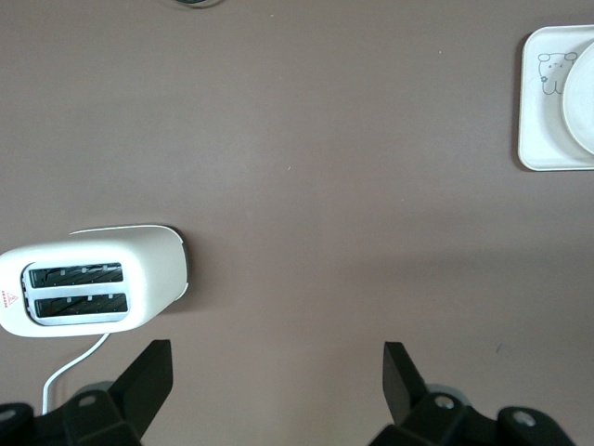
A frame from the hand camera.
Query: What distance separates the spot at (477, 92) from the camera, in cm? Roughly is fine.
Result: That's 58 centimetres.
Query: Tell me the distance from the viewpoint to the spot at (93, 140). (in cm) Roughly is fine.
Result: Maybe 61 centimetres.
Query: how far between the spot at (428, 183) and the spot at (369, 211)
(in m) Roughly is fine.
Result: The distance is about 0.11 metres.
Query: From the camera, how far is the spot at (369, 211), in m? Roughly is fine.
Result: Around 0.61 metres.
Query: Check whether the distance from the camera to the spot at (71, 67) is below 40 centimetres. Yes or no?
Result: no
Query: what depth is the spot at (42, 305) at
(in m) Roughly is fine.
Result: 0.50 metres from the camera.
